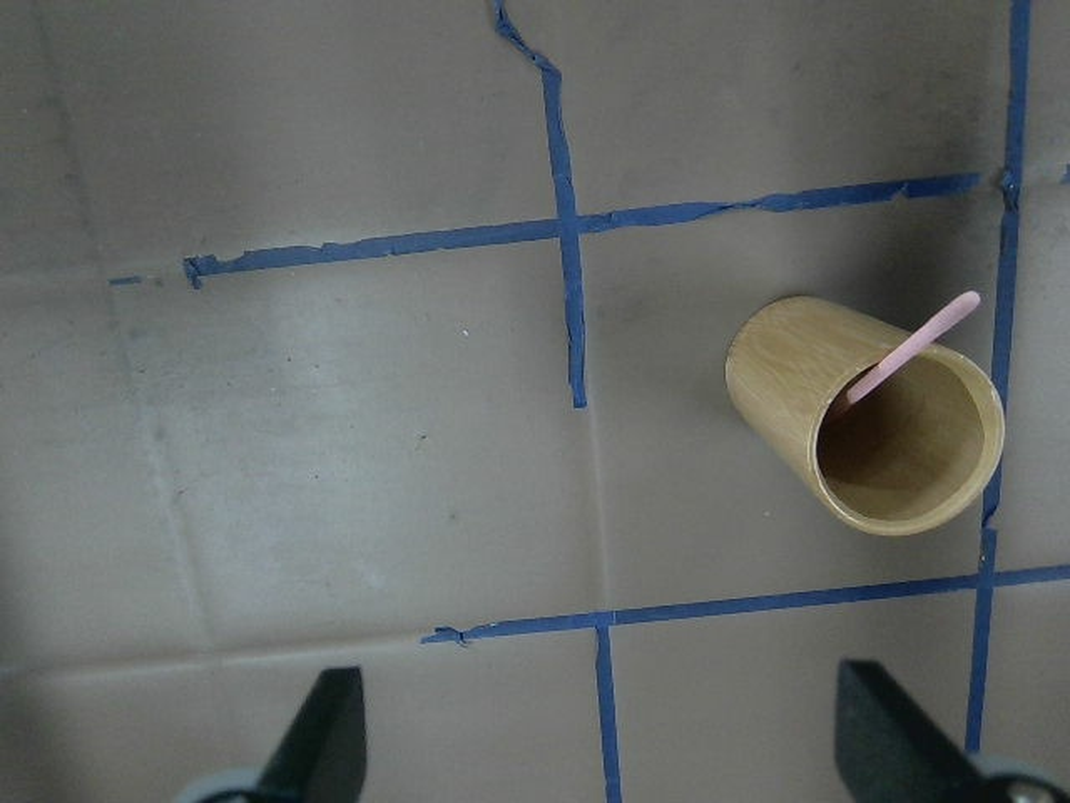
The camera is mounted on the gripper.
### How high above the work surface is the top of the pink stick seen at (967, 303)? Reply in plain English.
It reaches 5.4 inches.

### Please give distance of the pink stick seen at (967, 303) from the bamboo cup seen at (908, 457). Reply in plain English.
Just about 3.9 inches.

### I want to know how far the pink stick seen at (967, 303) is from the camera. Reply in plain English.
The pink stick seen at (967, 303) sits about 11.5 inches away.

